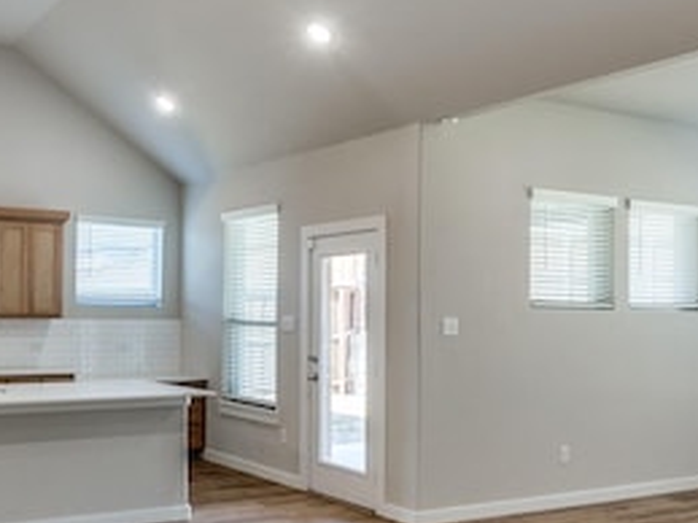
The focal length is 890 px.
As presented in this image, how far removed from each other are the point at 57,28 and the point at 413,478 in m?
4.25

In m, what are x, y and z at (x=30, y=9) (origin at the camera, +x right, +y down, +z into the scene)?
(-2.39, -1.89, 6.41)

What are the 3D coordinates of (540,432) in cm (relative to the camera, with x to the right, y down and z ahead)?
(129, 120, 648)

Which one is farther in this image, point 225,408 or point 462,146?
point 225,408

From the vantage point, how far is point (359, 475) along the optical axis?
6235 millimetres

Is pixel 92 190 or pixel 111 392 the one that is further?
pixel 92 190

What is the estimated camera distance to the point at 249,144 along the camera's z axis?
7.10 m

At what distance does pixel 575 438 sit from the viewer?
6690mm

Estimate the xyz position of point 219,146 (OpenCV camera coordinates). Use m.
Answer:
(-1.10, -0.96, 7.37)

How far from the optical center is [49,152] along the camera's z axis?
7.53 meters

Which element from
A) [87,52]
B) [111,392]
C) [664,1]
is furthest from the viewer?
[87,52]

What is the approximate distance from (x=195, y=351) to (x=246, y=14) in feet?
11.8

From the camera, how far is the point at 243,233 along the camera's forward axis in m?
7.61

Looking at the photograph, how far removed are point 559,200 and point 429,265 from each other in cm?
134

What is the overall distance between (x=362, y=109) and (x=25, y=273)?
10.2 ft

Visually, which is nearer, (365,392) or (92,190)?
(365,392)

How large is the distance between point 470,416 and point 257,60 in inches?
108

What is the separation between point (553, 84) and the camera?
519 centimetres

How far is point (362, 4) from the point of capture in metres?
4.99

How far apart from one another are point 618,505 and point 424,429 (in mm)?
1801

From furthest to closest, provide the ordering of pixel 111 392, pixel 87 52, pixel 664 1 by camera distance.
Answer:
pixel 87 52, pixel 111 392, pixel 664 1

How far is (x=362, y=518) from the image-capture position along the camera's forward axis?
19.3ft

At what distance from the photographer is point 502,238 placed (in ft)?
20.8
